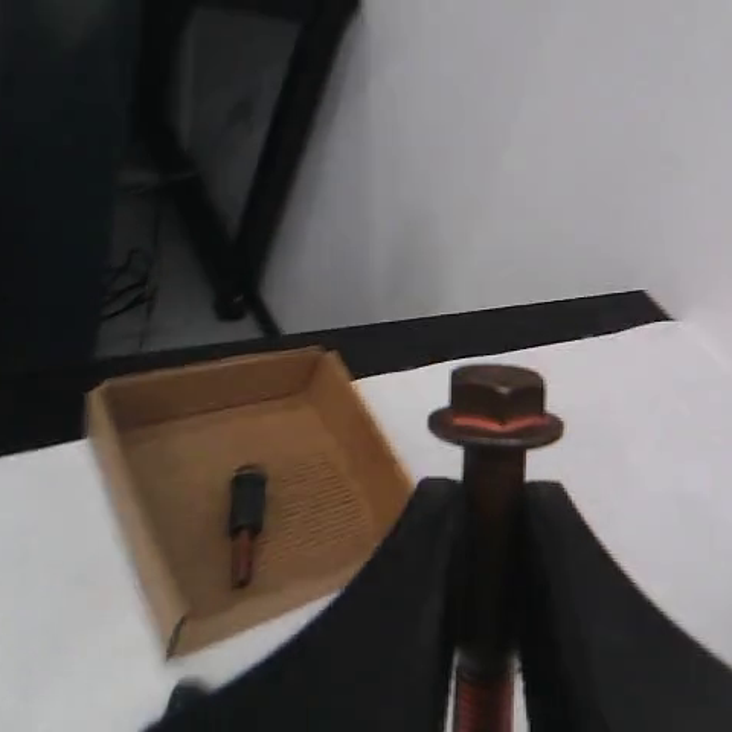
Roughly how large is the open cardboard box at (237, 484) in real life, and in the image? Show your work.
Real span ≈ 15.8 cm
Edges: (121, 527), (379, 433)
Span in pixels = √((379 − 121)² + (527 − 433)²) = 275 px
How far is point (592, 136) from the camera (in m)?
0.936
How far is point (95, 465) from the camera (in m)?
0.441
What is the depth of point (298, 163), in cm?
147.3
